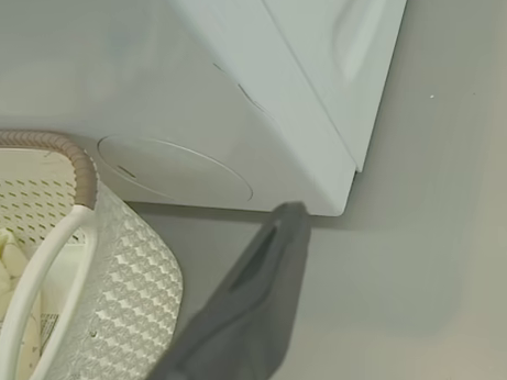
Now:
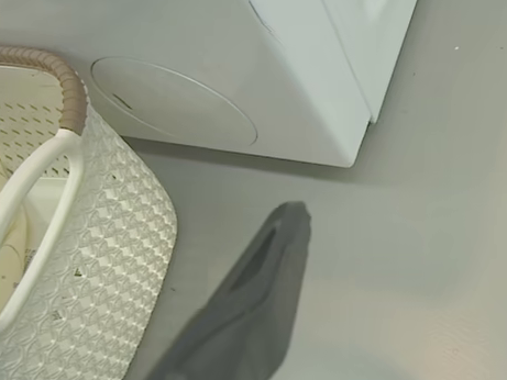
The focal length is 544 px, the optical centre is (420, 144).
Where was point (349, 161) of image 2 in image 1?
[339, 210]
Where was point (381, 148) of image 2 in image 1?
[369, 195]
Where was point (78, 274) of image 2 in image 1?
[95, 335]
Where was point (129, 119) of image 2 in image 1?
[133, 186]
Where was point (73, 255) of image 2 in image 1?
[91, 319]
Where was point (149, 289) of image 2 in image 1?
[160, 344]
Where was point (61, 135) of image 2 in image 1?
[76, 211]
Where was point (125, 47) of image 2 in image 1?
[129, 126]
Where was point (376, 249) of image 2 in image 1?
[369, 291]
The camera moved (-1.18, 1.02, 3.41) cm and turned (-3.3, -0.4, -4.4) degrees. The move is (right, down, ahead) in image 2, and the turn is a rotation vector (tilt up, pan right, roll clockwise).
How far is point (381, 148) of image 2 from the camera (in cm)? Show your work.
Match in image 1: (369, 195)
Lens distortion: small
Without the rotation = (369, 195) rotated by (3.3, 0.4, 4.4) degrees = (370, 160)
Disparity in y = 160 - 148 = 12 px
Pixels from centre = 160 - 144 = 16 px
Depth = (focal length * move down - pixels from centre * move ahead) / disparity = (544 * 1.02 - 16 * 3.41) / 12 = (554.88 - 54.56) / 12 = 500.32 / 12 = 41.7 cm
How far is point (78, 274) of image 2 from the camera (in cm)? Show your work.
Match in image 1: (95, 335)
Lens distortion: too large to triangulate
Estimated depth ≈ 30.1 cm
